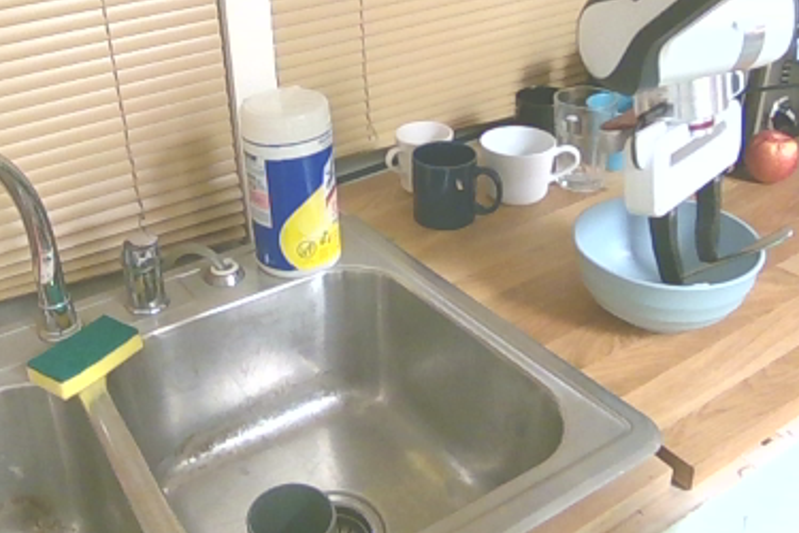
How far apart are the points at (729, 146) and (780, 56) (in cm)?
18.6
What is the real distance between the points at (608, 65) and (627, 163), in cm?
13.0
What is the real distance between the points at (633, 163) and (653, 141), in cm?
2.6
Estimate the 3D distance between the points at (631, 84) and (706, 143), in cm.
19.9
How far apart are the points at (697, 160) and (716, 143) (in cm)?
4.6
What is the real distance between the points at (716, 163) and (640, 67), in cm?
24.4
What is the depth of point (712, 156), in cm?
85.6
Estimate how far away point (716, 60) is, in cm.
70.2
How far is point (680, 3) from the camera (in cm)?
61.6
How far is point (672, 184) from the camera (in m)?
0.799
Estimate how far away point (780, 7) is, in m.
0.690
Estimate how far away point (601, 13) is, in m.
0.703
